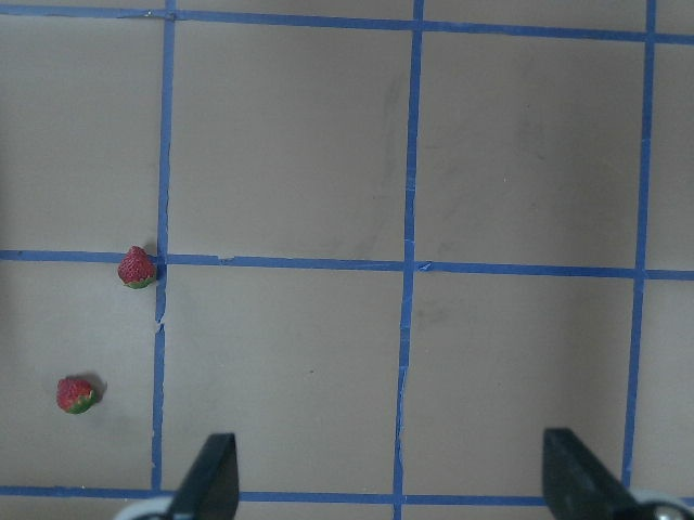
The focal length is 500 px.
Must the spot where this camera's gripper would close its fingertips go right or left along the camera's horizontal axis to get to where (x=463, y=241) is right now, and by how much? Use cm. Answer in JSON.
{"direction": "right", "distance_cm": 10.3}

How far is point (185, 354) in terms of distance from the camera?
19.64 inches

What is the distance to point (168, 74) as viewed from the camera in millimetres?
491

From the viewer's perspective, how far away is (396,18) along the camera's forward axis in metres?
0.50

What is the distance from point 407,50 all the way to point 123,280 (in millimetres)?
354

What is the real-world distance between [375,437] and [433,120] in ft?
1.06

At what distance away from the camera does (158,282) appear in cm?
49.6

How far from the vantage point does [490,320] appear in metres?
0.51

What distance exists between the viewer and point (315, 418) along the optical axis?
1.657 feet

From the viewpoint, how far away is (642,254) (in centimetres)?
51.1

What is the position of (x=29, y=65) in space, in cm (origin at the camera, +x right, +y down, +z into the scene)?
(-30.9, -19.1, 48.6)

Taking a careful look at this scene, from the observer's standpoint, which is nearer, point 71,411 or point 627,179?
point 71,411

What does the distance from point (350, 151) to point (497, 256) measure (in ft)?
0.59

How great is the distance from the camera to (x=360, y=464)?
50.8 centimetres

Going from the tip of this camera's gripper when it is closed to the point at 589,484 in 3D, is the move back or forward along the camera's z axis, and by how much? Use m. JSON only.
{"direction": "back", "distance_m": 0.044}

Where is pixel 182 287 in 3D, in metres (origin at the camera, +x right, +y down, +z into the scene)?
(-0.164, 0.025, 0.497)

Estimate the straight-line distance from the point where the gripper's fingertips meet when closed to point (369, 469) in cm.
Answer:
38.0

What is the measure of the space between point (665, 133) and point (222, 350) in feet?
1.63

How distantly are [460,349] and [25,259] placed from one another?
438 millimetres

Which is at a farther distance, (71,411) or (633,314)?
(633,314)

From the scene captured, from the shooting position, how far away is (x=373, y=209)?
0.50m

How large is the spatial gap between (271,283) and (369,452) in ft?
0.65

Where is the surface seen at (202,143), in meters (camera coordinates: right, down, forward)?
(-0.143, -0.116, 0.493)

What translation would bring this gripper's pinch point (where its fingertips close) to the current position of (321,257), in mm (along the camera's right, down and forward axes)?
(-39, -63, 340)
